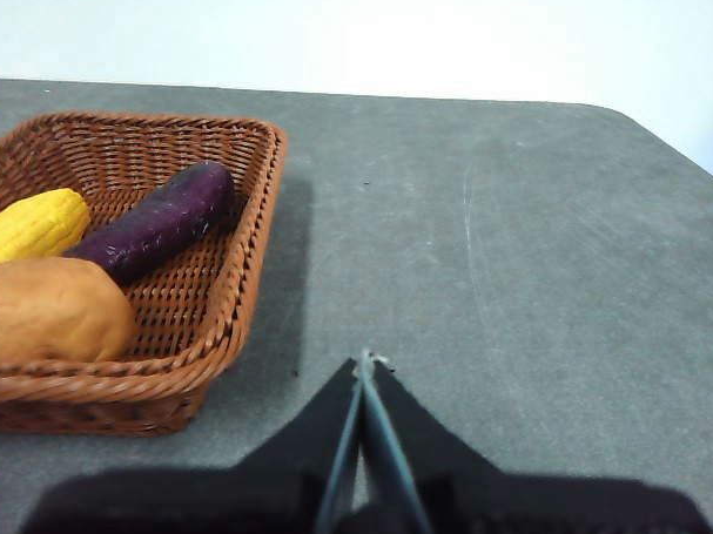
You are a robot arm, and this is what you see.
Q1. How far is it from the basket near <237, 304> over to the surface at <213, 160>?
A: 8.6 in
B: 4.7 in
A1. A

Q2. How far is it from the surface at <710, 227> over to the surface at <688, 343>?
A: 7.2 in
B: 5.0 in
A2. A

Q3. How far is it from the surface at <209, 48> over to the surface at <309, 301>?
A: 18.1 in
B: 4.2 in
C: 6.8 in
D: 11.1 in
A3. A

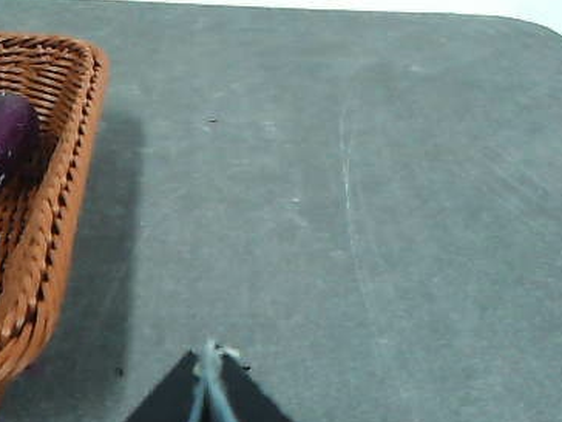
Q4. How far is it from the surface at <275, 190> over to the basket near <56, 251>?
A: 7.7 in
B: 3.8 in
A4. A

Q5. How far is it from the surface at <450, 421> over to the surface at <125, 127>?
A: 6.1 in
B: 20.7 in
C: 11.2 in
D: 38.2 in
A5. C

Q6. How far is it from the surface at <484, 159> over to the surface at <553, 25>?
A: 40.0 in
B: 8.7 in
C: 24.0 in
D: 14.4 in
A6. D

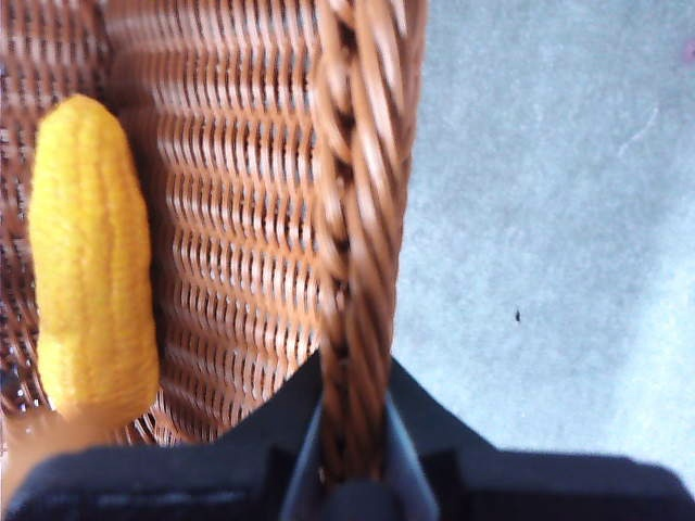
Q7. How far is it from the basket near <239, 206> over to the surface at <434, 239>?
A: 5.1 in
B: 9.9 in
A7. A

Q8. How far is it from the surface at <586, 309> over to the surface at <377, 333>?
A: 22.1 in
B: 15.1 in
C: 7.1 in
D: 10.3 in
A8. C

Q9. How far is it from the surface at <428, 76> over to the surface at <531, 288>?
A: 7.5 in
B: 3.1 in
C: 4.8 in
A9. C

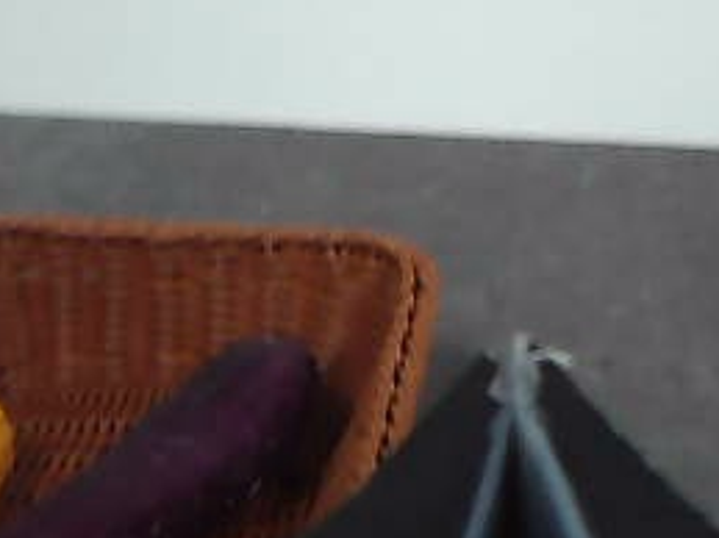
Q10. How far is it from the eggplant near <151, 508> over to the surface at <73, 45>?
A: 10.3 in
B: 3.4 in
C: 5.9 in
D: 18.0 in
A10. D

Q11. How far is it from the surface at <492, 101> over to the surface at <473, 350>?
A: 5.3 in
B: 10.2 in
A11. B

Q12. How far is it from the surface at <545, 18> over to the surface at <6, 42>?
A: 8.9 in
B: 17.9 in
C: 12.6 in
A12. C

